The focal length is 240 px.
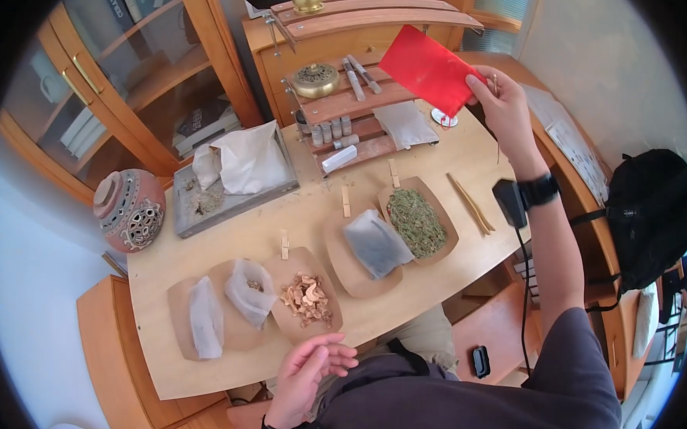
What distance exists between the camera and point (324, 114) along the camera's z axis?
0.35 m

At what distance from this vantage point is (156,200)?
1.400 ft

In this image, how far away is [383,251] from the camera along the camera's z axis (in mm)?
408

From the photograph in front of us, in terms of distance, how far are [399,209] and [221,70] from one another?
586mm

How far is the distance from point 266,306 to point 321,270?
0.12m

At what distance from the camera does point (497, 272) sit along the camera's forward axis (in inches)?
46.32

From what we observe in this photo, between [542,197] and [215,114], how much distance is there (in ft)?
3.03

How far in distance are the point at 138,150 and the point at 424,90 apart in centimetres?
81.2

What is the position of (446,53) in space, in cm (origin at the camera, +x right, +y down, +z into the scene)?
(14.1, -22.6, 25.2)

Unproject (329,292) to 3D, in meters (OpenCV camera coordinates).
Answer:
(-0.026, 0.140, 0.410)

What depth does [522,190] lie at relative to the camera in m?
0.24

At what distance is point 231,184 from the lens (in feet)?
1.58

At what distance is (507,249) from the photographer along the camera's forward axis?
1.457 feet

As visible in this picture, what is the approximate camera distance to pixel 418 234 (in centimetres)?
43.8

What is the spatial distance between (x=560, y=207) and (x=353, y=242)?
0.35m

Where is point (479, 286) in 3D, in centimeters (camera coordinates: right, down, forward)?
(73.6, 37.7, 109.7)

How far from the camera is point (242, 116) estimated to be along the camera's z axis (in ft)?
2.30

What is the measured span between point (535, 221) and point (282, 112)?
0.71 metres
